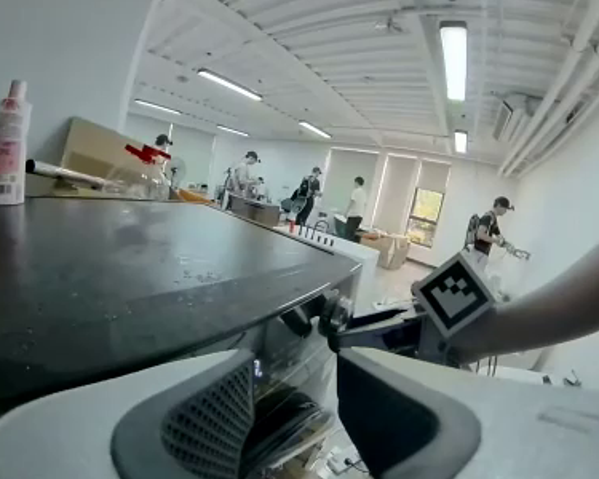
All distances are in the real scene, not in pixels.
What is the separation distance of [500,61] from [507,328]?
9.285 ft

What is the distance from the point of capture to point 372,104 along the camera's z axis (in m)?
3.65

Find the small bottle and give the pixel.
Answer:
[7, 142]

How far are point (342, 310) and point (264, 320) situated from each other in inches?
6.40

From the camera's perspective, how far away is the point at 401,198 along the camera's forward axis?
4459 millimetres

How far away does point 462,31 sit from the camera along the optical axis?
3.703 feet

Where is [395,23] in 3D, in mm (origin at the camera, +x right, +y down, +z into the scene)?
(696, -1573, 1328)

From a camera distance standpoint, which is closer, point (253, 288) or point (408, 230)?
point (253, 288)

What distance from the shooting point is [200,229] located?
1.363 feet

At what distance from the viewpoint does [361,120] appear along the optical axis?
4.29 m

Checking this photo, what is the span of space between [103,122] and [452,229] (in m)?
5.20

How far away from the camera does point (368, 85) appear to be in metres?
3.04

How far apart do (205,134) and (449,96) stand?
186.99 inches

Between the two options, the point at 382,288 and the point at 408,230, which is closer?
the point at 382,288

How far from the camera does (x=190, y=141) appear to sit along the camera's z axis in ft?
16.34

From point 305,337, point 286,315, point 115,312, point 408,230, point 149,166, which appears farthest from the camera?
point 408,230

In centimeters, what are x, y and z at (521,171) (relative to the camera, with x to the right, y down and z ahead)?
(430.6, -130.1, 361.6)

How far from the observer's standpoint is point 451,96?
2.07 meters
